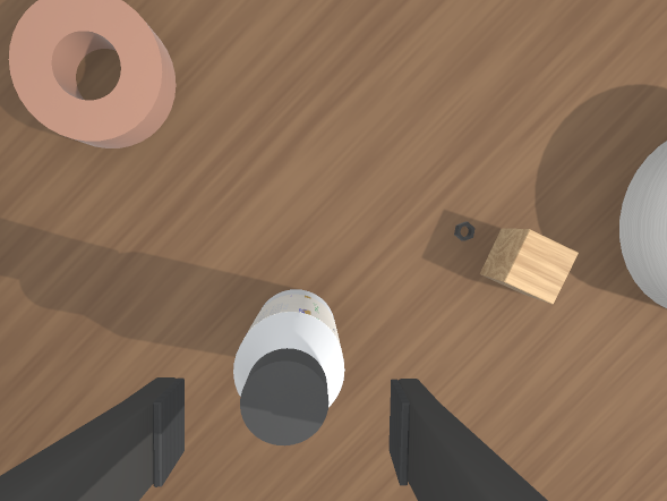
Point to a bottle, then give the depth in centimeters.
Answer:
(289, 368), 12.9 centimeters

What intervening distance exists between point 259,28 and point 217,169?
78 mm

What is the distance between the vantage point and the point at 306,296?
20.4cm

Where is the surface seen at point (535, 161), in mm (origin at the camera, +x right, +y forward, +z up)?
(117, 223, 51)

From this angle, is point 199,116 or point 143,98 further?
point 199,116

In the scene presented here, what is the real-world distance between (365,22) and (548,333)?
209 mm

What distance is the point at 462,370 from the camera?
230mm

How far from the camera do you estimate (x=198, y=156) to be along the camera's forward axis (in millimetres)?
212

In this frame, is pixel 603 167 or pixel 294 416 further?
pixel 603 167

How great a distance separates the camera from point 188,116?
0.21 meters

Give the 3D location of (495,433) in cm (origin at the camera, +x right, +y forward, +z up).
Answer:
(10.0, 23.4, -11.3)

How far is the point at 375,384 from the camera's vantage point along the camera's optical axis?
0.23 metres

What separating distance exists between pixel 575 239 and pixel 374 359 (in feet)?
0.46

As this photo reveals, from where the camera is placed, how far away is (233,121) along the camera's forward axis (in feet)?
0.69

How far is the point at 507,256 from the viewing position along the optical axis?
0.668ft

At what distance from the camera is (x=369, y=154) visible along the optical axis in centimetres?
21.7

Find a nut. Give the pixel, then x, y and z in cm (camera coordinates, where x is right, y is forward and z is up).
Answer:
(469,234), at (7.8, 22.1, 0.9)

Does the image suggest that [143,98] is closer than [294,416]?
No

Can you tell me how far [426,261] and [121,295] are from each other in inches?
6.83

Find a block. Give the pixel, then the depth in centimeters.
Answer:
[529, 263], 19.6 centimeters
